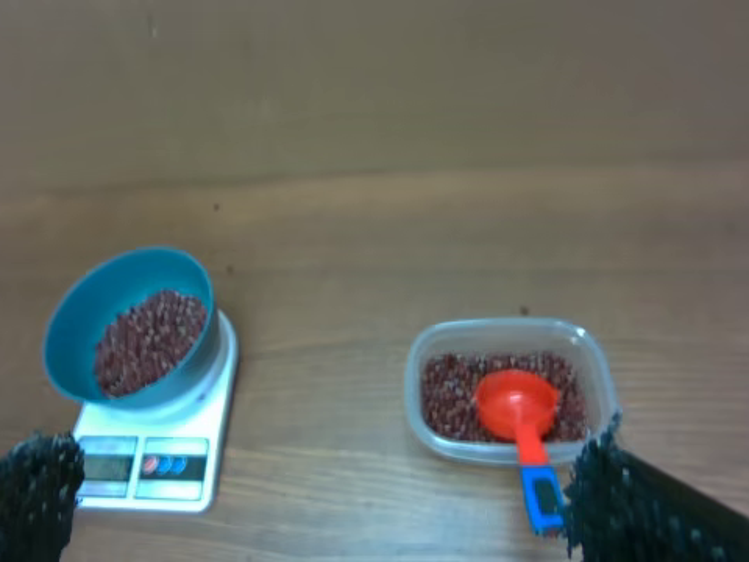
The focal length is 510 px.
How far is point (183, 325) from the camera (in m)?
0.522
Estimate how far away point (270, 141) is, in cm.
66.0
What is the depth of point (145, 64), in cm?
59.0
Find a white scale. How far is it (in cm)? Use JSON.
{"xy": [153, 450], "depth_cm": 47.9}
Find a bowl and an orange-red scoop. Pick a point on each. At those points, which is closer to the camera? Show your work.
Bowl: at (150, 270), depth ≈ 53.8 cm
Orange-red scoop: at (514, 395), depth ≈ 42.1 cm
Comparison: 42.1 < 53.8
Closer to the camera: orange-red scoop
